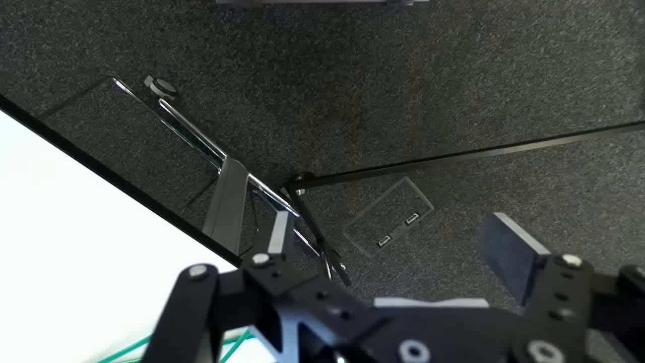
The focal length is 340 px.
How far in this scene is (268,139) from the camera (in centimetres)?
126.4

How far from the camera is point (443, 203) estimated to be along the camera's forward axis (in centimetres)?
145.5

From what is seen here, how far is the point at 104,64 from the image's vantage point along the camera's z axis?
43.52 inches

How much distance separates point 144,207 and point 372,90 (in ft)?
3.142

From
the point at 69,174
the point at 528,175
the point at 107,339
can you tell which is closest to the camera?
the point at 69,174

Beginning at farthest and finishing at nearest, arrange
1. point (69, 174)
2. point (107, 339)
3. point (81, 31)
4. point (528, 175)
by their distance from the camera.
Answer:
point (528, 175) > point (81, 31) > point (107, 339) > point (69, 174)

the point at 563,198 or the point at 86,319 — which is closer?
the point at 86,319

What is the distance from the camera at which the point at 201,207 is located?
135.5cm

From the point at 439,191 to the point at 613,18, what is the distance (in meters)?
0.848

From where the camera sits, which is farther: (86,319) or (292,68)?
(292,68)

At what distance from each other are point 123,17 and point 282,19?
1.589ft

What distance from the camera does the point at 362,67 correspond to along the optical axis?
1193 mm

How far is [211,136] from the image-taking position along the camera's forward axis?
1234 mm

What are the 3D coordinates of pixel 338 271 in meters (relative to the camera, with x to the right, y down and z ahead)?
(0.088, 0.372, 1.411)

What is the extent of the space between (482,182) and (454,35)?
1.995ft

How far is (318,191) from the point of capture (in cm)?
137.7

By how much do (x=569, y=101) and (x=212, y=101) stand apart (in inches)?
52.97

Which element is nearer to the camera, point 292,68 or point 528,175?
point 292,68

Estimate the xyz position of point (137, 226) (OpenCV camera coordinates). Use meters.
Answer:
(-0.236, 0.059, 0.454)

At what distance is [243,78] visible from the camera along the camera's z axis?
1.164 m

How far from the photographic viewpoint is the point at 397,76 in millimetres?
1220

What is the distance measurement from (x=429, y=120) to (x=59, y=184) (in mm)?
1173

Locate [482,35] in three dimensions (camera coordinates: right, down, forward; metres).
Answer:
(0.572, -0.505, 1.192)
